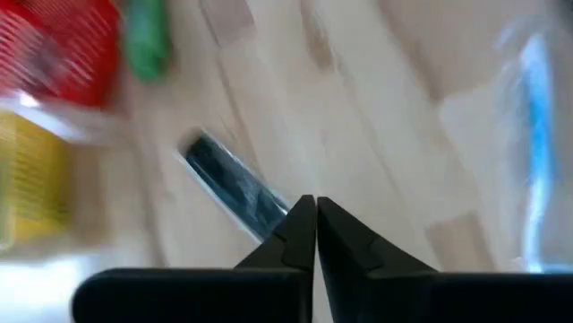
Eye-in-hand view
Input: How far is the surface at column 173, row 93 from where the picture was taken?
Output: 9.6 inches
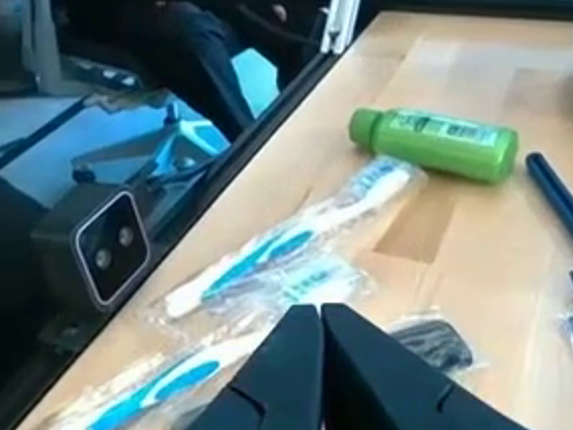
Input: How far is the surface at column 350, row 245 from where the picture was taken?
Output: 13.5 inches
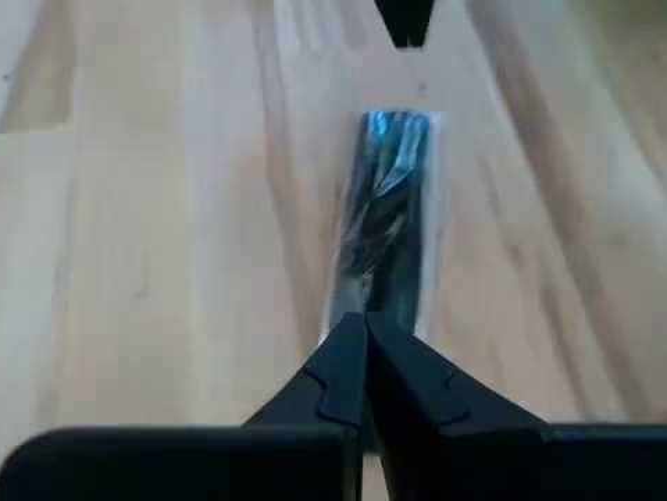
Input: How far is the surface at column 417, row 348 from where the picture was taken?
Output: 3.3 inches
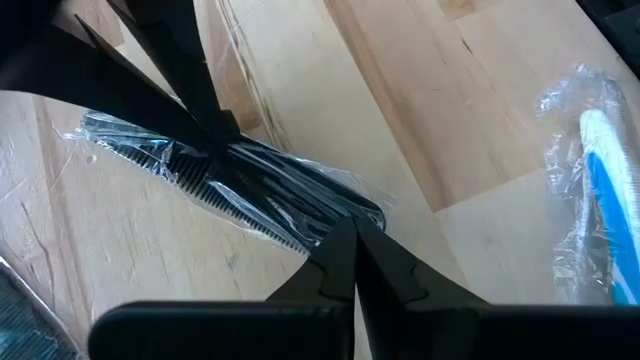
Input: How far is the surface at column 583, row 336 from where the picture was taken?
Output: 1.4 inches
